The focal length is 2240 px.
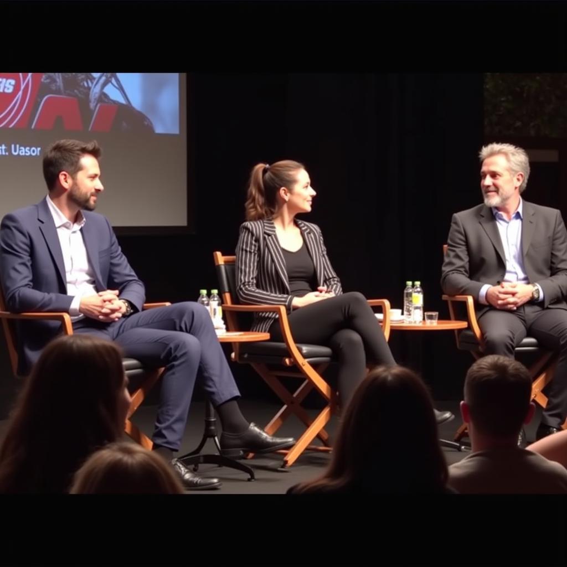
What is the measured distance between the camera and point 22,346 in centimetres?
915

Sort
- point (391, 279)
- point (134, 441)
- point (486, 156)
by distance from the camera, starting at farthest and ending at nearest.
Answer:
1. point (391, 279)
2. point (486, 156)
3. point (134, 441)

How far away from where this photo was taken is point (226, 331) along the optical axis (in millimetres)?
10875

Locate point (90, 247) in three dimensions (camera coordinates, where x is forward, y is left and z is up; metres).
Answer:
(9.80, 0.84, 0.16)

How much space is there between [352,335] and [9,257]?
1.67m

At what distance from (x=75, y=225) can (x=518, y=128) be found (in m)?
6.15

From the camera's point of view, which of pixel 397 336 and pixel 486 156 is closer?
pixel 486 156

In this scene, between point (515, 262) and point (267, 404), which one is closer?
point (515, 262)

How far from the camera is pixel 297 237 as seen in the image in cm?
1111

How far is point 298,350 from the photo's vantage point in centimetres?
1002

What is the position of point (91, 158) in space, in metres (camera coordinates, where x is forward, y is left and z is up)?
(9.79, 0.84, 0.55)

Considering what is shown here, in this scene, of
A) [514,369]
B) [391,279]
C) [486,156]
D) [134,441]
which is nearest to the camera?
[514,369]

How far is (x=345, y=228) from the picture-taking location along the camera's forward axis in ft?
45.9

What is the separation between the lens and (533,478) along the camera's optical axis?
15.4ft

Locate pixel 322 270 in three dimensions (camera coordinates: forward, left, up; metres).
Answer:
(11.08, -0.19, 0.06)

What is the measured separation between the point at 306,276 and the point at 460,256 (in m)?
0.82

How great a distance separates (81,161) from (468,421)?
4862 mm

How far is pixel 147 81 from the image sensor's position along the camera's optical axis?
13.8 metres

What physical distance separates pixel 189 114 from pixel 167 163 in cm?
34

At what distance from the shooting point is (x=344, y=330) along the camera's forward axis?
10125 mm

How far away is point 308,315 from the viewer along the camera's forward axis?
402 inches

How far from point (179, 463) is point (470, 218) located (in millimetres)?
2959

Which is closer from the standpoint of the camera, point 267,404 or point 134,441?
point 134,441
